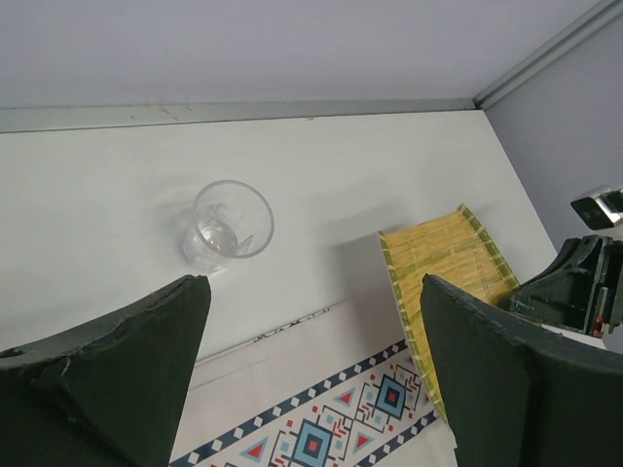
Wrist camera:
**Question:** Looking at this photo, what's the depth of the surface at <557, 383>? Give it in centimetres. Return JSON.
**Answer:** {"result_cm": 6.5}

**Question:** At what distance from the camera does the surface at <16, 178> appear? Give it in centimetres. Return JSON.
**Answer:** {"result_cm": 28.8}

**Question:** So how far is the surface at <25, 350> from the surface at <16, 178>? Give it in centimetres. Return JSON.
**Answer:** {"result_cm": 27.9}

